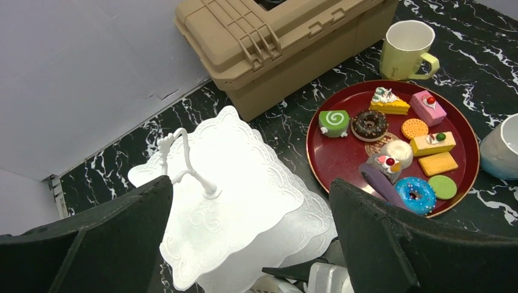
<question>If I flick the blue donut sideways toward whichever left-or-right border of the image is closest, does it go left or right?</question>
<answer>right</answer>
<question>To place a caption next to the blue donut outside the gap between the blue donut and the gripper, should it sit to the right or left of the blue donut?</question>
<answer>right</answer>
